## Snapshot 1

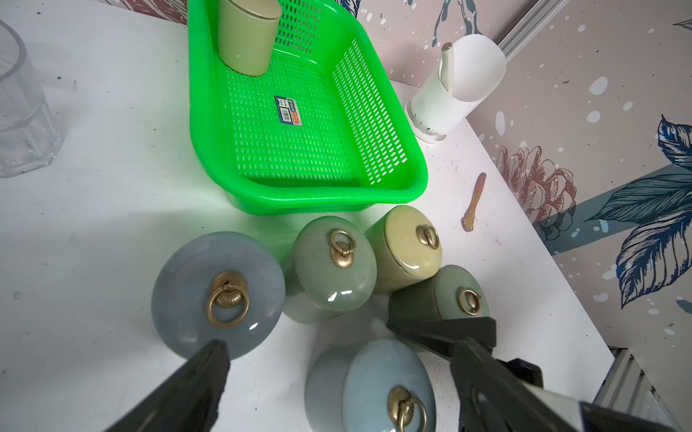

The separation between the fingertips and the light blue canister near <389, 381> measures 4.2 inches.
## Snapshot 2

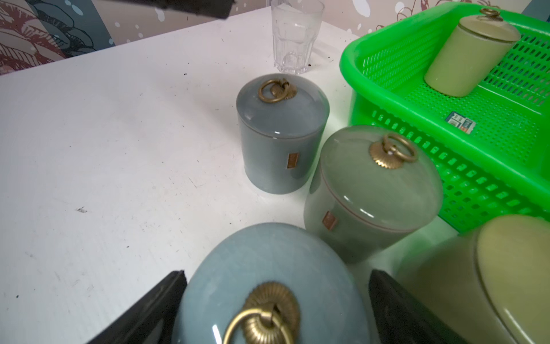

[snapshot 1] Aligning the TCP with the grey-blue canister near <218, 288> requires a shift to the left.
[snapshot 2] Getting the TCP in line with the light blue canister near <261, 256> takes 0.3 inches to the left and 0.7 inches up.
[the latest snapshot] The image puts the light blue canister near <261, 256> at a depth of 3.4 inches.
